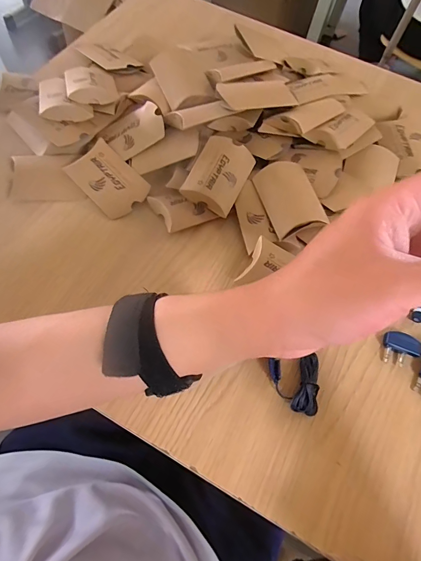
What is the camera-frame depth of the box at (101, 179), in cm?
38.7
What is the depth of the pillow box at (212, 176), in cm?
37.5
